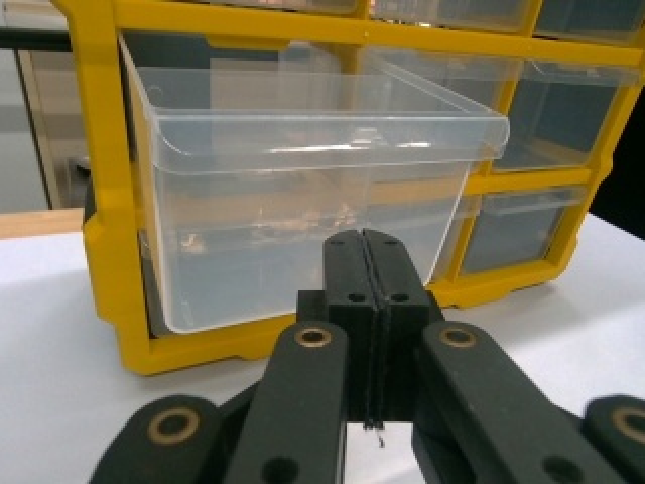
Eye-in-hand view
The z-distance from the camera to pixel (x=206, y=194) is 0.131 m.
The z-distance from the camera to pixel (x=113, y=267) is 0.221 m.
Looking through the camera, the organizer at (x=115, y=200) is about 0.207 m away.
